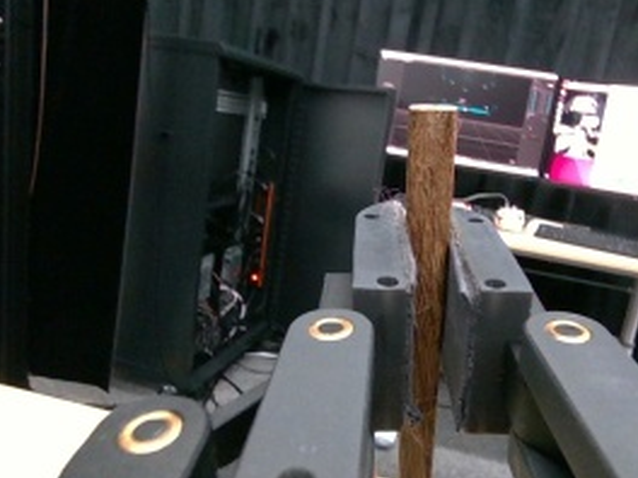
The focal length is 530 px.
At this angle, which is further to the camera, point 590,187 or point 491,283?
point 590,187

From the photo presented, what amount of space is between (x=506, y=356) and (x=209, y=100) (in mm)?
1544

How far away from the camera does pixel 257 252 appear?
84.45 inches

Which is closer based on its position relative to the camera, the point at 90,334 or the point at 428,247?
the point at 428,247

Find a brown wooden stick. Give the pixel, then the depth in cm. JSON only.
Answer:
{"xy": [426, 172], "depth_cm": 8.9}

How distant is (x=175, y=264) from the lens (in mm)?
1657

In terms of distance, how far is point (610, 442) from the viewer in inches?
2.01

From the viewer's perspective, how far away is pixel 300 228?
6.606 feet

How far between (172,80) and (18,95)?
37.9 centimetres

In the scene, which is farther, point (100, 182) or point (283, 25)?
point (283, 25)

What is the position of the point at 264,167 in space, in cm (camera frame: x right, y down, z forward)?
(-20.6, -27.9, 208.2)

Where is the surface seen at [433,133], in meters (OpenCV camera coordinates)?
(0.020, -0.018, 0.088)

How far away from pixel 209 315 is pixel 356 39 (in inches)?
45.35

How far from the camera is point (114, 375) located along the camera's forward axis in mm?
1788

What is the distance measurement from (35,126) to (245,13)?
1.022 m

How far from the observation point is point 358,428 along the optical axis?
0.179 feet

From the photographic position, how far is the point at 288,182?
2067mm

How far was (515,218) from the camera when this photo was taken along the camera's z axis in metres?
1.521
